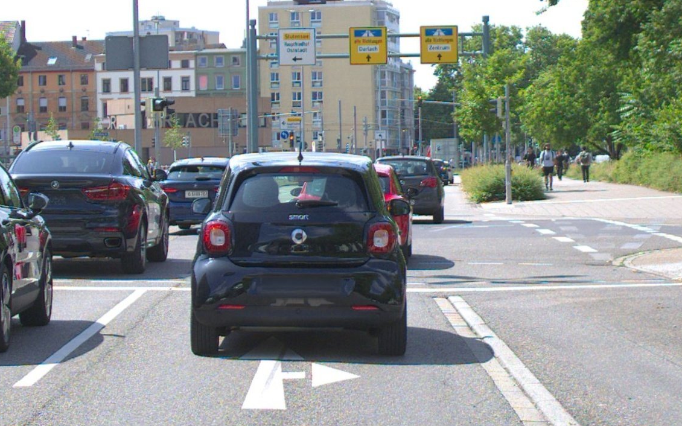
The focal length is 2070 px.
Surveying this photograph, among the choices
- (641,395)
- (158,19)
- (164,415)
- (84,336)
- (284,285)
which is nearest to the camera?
(164,415)

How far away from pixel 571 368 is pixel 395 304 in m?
1.40

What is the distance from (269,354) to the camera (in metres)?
15.3

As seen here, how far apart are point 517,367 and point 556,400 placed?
2153 mm

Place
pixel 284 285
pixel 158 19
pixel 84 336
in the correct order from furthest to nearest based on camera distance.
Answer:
pixel 158 19
pixel 84 336
pixel 284 285

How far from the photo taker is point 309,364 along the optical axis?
14.7m

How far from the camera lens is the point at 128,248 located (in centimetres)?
2547

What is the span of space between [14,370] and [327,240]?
247 centimetres

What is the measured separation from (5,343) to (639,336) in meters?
4.98

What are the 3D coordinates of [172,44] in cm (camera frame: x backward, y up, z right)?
(-5722, 463, -468)

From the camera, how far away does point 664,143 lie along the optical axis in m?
79.6

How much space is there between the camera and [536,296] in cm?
2139

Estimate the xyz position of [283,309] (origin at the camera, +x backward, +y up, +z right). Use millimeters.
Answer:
(-15026, -693, -419)

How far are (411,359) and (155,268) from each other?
11.1 meters

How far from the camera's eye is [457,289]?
909 inches

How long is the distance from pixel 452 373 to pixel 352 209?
1607 mm

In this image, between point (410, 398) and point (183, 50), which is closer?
point (410, 398)

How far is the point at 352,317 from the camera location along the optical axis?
590 inches

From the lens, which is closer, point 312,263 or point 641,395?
point 641,395

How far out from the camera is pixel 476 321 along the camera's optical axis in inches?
748

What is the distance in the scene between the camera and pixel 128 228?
996 inches

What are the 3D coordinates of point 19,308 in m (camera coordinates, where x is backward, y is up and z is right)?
(-15.34, -0.70, -2.39)

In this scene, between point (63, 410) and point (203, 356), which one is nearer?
point (63, 410)
